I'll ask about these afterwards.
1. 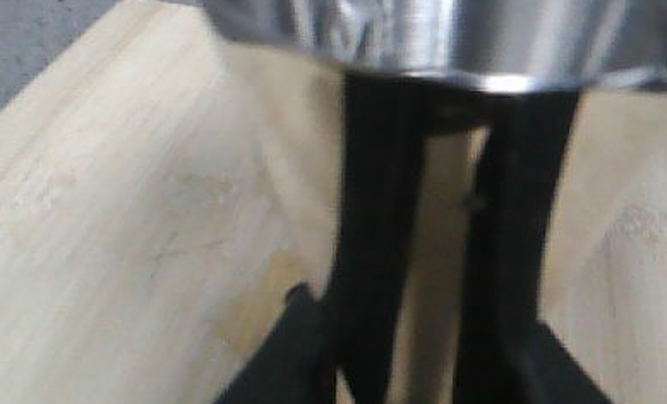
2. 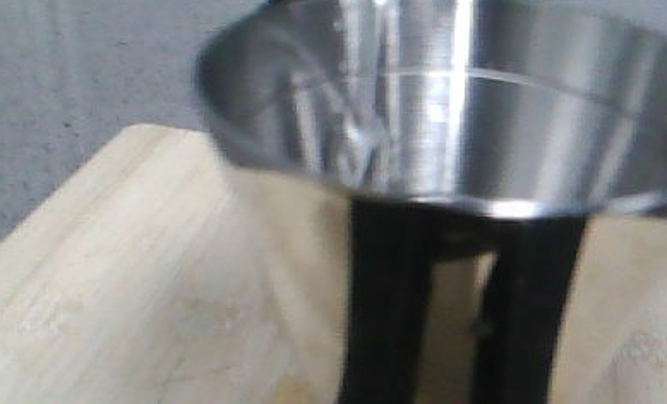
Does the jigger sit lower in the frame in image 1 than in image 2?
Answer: No
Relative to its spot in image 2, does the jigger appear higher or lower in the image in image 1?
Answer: Higher
